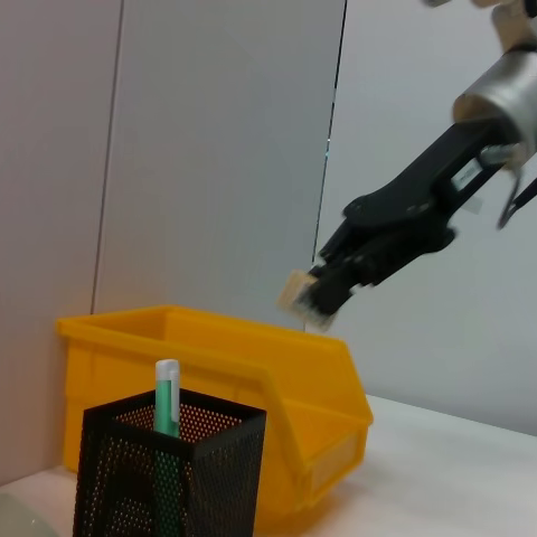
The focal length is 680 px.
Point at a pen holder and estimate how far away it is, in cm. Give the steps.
Pixel: (153, 483)
Endpoints: (79, 463), (260, 463)
Size in the image = 260 - 79 = 181 px
True size ~ 9.5 cm
Distance from the camera = focal length * true size / size in the image = 680 * 9.5 / 181 = 35.7 cm
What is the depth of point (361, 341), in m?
0.89
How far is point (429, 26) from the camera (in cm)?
84.5
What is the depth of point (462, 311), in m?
0.85
